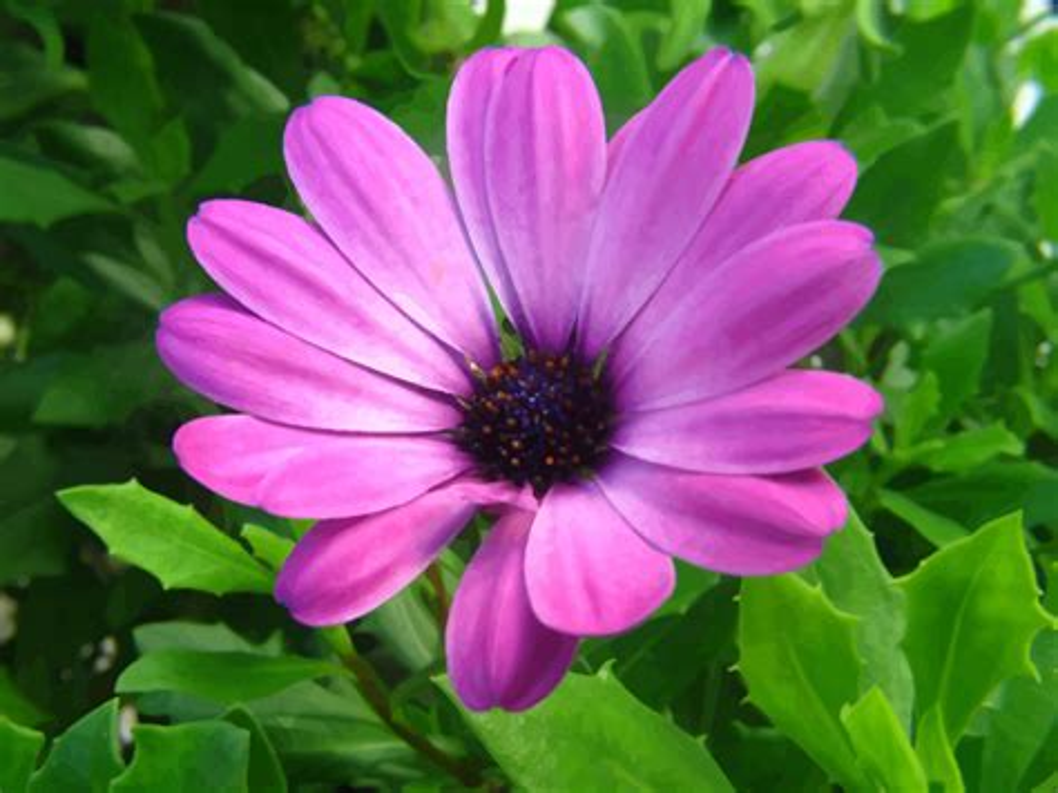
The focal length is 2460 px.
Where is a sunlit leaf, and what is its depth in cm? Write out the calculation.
Pixel: (166, 539)
Edges: (65, 490), (271, 588)
Size in pixels = sqrt((271 - 65)**2 + (588 - 490)**2) = 228 px
Physical size ~ 2.2 cm
Depth = focal length * physical size / size in pixels = 2460 * 2.2 / 228 = 23.7 cm
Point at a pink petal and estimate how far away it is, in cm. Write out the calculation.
Pixel: (664, 188)
Edges: (583, 347), (731, 54)
Size in pixels = sqrt((731 - 583)**2 + (347 - 54)**2) = 328 px
Physical size ~ 2.7 cm
Depth = focal length * physical size / size in pixels = 2460 * 2.7 / 328 = 20.2 cm
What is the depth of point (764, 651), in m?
0.212
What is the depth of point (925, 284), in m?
0.301
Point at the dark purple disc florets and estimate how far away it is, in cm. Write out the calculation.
Pixel: (539, 421)
Edges: (458, 438), (610, 403)
Size in pixels = sqrt((610 - 458)**2 + (438 - 403)**2) = 156 px
Physical size ~ 1.4 cm
Depth = focal length * physical size / size in pixels = 2460 * 1.4 / 156 = 22.1 cm
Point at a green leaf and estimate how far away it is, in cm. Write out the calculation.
Pixel: (219, 673)
Edges: (119, 677), (340, 671)
Size in pixels = sqrt((340 - 119)**2 + (677 - 671)**2) = 221 px
Physical size ~ 2.2 cm
Depth = focal length * physical size / size in pixels = 2460 * 2.2 / 221 = 24.5 cm
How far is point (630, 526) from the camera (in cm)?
18.9
